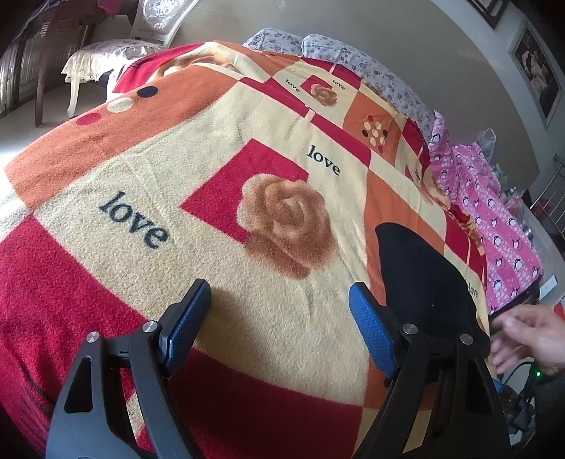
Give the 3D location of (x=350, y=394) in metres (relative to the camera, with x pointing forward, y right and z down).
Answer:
(0.113, 0.049, 0.114)

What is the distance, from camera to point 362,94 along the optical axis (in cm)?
71.7

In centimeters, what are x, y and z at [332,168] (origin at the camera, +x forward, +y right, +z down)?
(29.6, 7.5, -8.9)

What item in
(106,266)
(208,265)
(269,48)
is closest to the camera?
(106,266)

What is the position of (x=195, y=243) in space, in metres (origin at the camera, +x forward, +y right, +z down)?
(0.136, -0.056, 0.009)

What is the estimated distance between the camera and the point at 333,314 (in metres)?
0.15

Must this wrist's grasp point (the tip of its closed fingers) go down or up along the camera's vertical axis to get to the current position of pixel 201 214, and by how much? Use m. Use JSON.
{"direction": "up", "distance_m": 0.046}

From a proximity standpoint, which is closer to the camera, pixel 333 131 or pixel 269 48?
pixel 333 131

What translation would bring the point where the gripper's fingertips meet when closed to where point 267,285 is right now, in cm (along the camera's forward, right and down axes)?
(1.3, -0.8, 0.3)

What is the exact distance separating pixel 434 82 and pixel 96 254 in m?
1.66

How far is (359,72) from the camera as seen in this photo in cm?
75.9

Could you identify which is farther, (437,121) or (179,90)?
(437,121)

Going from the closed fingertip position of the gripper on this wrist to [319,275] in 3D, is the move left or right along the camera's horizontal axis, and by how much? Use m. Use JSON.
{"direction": "right", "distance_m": 0.032}

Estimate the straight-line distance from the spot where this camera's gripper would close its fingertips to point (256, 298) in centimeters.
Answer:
1.7

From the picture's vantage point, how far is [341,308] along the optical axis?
0.16 m

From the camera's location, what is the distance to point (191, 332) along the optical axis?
8.3 centimetres

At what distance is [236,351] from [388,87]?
114.5 cm

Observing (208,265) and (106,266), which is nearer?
(106,266)

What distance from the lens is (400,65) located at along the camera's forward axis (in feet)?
2.89

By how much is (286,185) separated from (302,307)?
13.7 centimetres

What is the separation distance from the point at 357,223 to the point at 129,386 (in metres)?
0.27

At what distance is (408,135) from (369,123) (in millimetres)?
263

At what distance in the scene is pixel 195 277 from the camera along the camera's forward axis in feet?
0.40

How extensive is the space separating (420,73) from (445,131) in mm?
468

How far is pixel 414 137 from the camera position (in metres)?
0.79

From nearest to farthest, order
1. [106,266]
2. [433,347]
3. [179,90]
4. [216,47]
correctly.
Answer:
[433,347] → [106,266] → [179,90] → [216,47]

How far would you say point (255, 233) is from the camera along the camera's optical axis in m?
0.17
